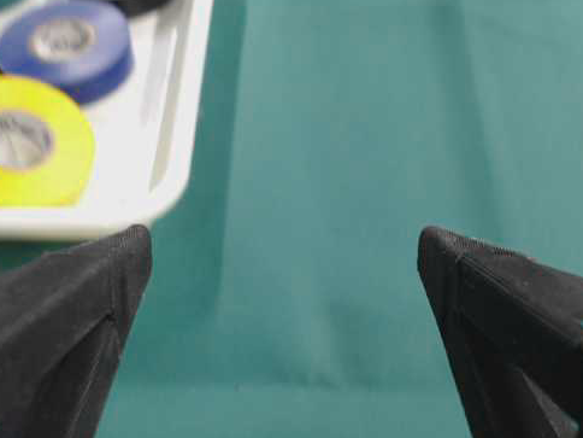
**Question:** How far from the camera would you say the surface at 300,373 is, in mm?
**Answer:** Approximately 318mm

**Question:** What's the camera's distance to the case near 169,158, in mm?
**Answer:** Approximately 339mm

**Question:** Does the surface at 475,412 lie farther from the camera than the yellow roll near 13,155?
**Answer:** No

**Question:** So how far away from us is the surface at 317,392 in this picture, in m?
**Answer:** Approximately 0.31m

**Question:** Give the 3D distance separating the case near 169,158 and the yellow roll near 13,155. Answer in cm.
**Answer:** Approximately 8cm

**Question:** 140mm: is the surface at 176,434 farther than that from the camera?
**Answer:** Yes

